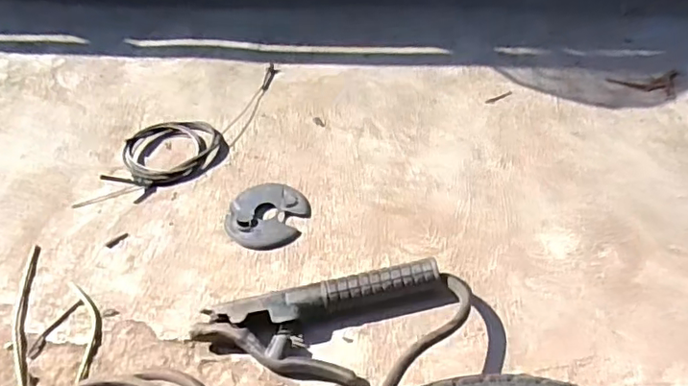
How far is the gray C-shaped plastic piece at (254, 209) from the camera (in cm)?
75.8
